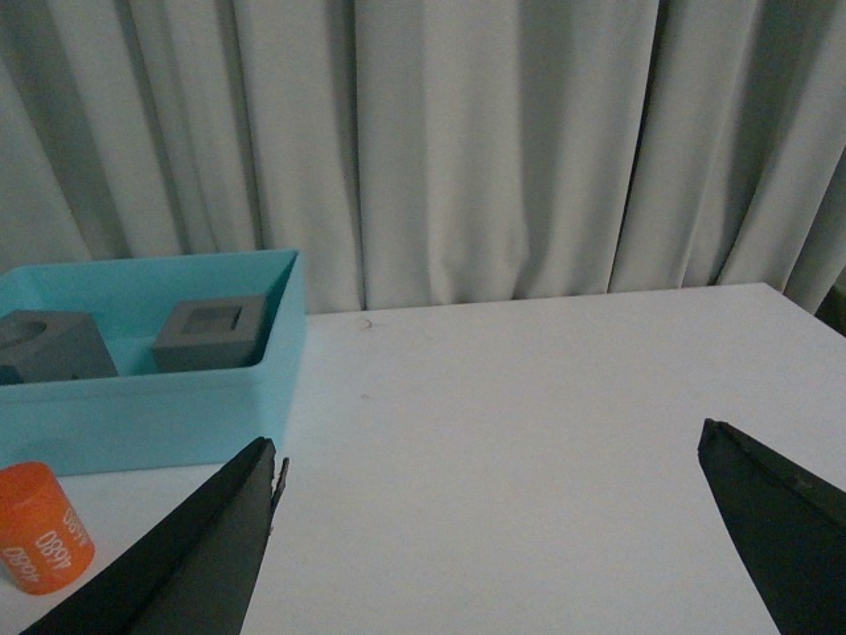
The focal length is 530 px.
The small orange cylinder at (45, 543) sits 0.373 m from the gripper's fingertips.
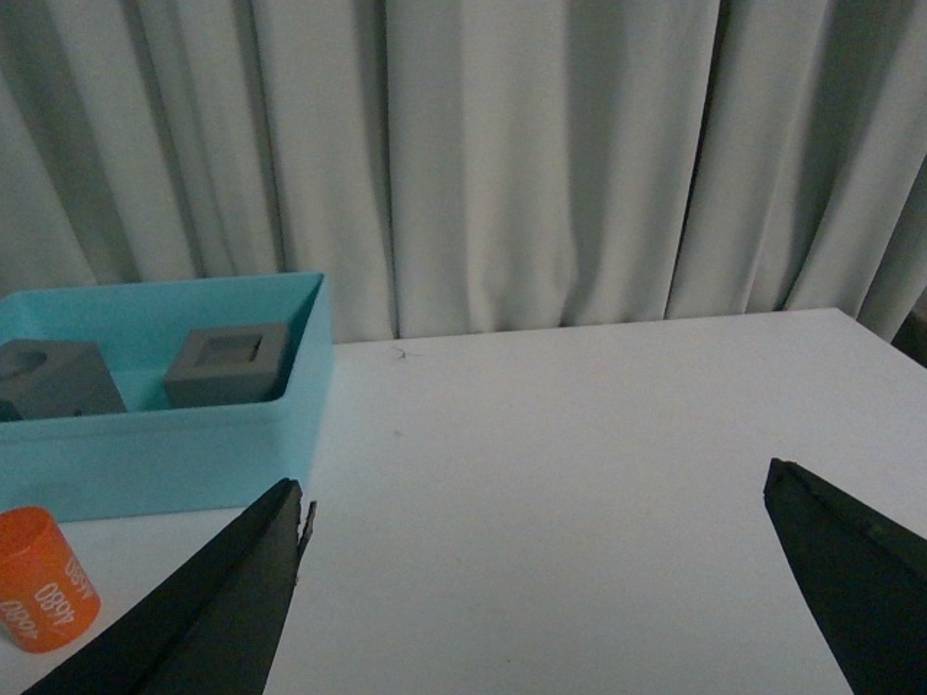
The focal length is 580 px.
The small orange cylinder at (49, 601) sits 0.376 m from the gripper's fingertips.
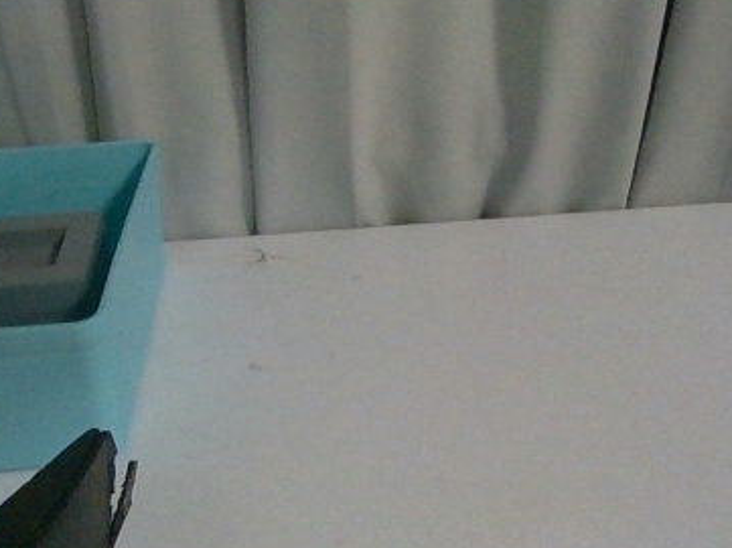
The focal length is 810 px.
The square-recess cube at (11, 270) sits 0.440 m from the gripper's fingertips.
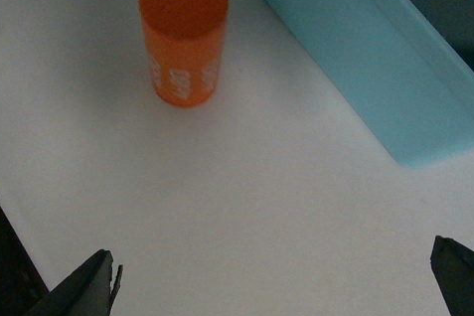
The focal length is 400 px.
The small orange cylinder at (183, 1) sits 0.153 m from the gripper's fingertips.
